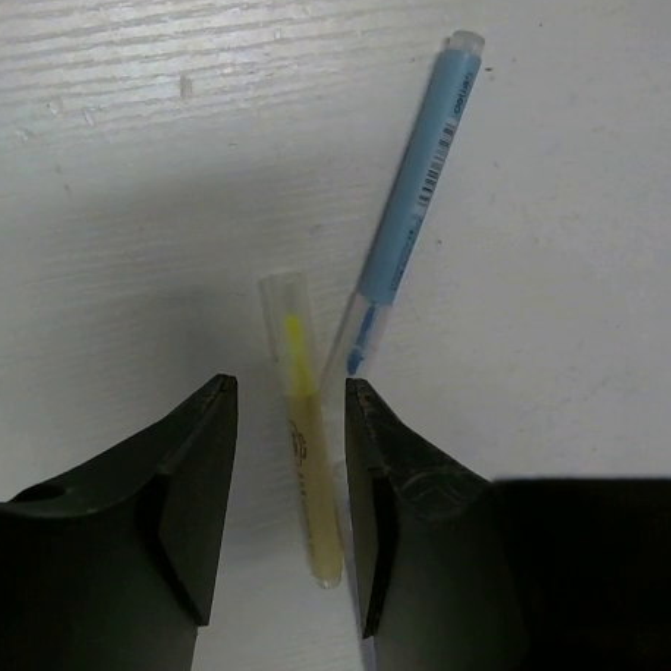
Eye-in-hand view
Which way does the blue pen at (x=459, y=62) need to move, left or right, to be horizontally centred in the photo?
left
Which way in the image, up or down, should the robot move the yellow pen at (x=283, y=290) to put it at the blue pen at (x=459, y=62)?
up
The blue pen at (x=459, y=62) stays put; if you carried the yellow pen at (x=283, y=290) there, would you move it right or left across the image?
right
